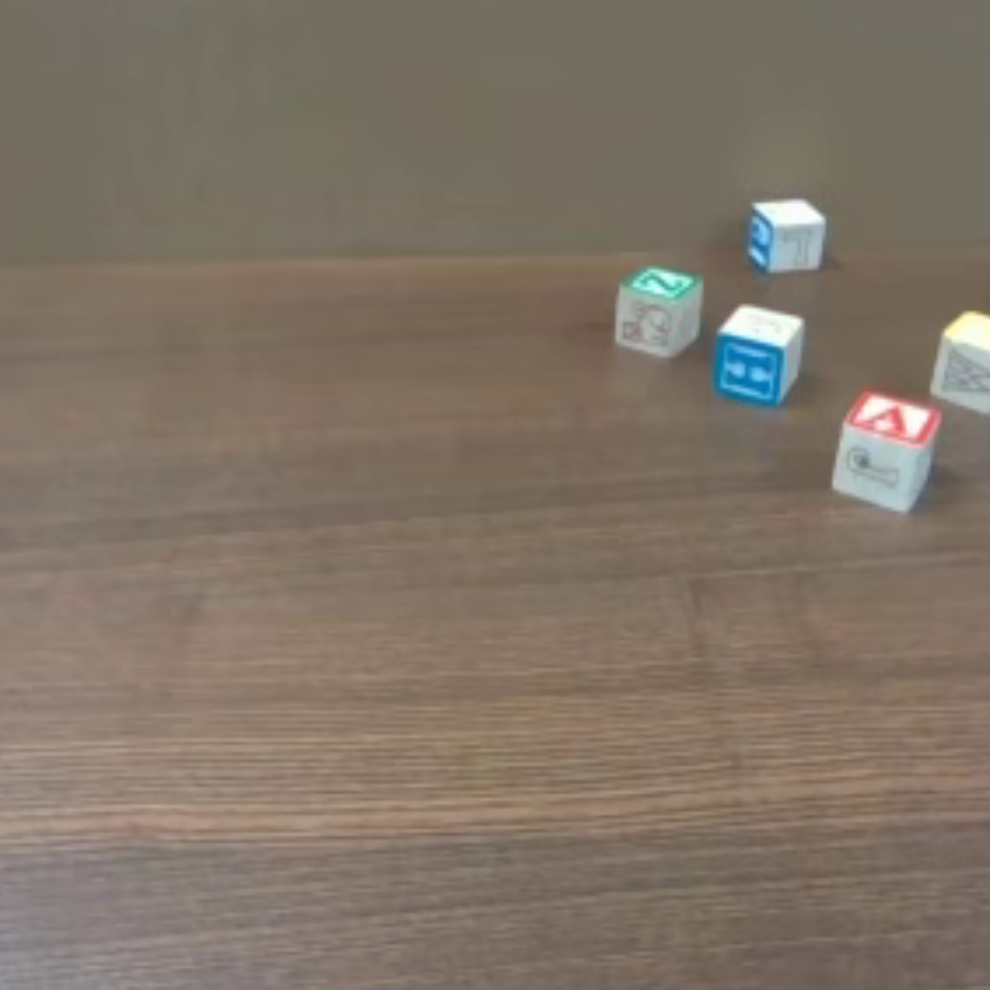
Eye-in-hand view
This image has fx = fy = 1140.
Would you mind estimating how wide the small wooden cube seen at (883, 456) is? Measure in centimetres. Round it. Use a full sentence.
From the image, the width of the small wooden cube seen at (883, 456) is estimated at 3 centimeters.
